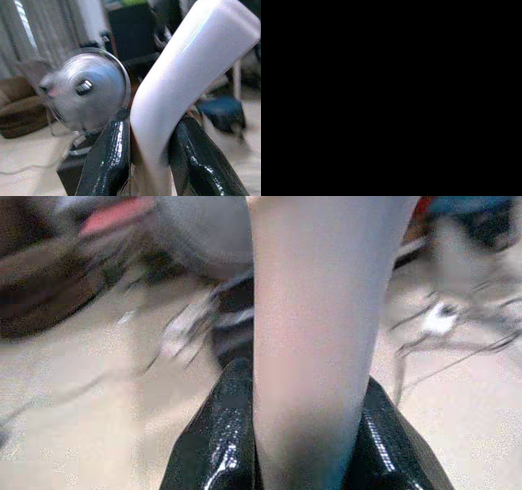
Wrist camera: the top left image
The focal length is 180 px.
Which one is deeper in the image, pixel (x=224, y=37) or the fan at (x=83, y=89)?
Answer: The fan at (x=83, y=89) sits farther back.
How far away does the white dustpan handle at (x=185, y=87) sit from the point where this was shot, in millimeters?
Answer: Depth: 67 mm.
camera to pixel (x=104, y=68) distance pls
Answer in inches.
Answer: 34 in.
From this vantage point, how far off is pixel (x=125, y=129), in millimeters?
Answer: The depth is 68 mm.
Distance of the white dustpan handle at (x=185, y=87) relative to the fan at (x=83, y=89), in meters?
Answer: 0.83 m or so.
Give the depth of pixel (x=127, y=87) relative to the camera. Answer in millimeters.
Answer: It's 855 mm away.
